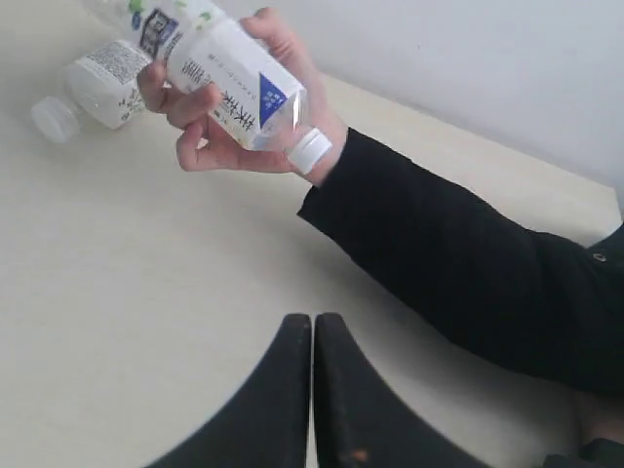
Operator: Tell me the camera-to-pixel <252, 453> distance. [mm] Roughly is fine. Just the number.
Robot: 63
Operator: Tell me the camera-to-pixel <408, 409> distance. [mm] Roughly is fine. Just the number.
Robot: 77
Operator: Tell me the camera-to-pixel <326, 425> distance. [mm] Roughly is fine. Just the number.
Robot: 85
